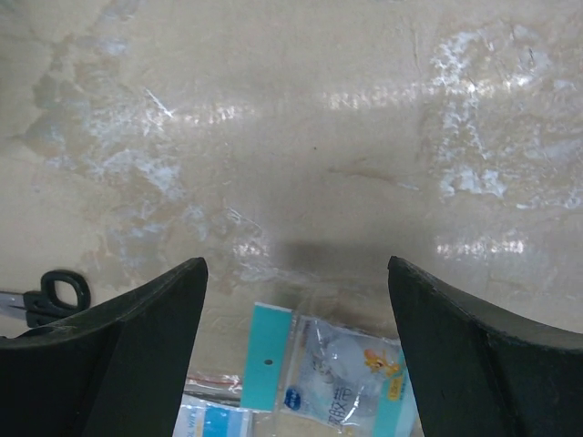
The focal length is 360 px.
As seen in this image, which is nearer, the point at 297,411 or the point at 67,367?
the point at 67,367

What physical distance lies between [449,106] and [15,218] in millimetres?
263

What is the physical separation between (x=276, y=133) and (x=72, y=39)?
4.91 inches

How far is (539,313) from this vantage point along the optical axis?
174 mm

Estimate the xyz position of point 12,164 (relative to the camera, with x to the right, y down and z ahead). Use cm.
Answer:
(-17.6, -3.7, 21.7)

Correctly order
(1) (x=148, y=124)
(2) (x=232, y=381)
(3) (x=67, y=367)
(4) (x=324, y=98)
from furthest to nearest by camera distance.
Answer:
(2) (x=232, y=381) > (1) (x=148, y=124) > (4) (x=324, y=98) > (3) (x=67, y=367)

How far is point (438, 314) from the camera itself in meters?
0.095

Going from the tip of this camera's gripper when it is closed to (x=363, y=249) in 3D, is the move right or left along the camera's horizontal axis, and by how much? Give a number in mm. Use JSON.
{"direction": "right", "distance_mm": 35}

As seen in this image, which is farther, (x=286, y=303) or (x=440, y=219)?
(x=286, y=303)

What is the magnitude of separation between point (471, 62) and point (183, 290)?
0.154 meters

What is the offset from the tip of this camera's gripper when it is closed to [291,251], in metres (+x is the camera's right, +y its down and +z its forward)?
(-0.002, -0.003, 0.044)

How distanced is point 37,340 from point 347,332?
0.468 feet

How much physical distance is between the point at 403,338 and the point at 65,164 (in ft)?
0.683

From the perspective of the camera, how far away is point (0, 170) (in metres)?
0.220

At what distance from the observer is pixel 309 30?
168 mm

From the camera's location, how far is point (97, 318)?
84 millimetres

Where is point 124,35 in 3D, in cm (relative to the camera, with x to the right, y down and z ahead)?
(-9.2, -9.9, 18.6)

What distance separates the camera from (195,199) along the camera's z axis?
0.649ft

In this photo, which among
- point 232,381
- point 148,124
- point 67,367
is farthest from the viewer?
point 232,381

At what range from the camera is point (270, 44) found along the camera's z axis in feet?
0.566

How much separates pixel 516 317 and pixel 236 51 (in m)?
0.164

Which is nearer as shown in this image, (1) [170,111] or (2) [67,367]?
(2) [67,367]

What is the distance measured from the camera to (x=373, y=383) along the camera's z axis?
182mm

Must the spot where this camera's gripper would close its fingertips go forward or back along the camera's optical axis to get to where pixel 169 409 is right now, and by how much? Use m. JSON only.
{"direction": "back", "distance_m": 0.041}

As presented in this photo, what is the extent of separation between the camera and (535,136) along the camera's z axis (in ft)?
0.520

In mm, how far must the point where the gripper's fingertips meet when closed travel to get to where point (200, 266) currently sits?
38

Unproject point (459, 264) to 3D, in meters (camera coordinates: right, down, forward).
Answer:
(0.080, 0.020, 0.177)
